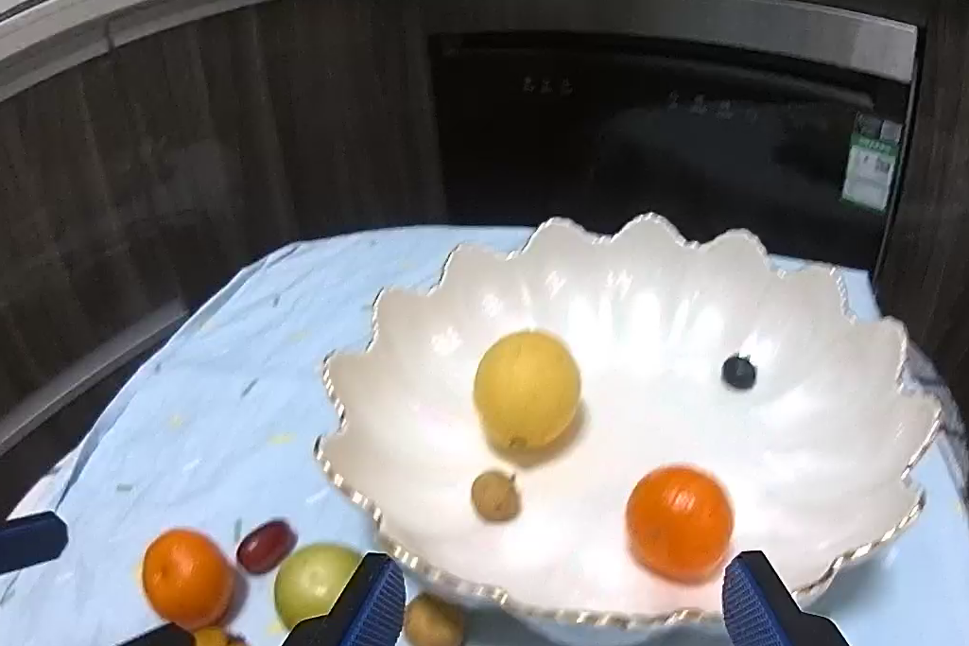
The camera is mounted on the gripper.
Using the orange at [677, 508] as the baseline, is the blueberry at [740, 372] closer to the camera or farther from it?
farther
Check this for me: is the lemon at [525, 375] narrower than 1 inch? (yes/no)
no
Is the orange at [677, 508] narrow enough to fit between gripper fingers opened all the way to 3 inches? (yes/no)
yes
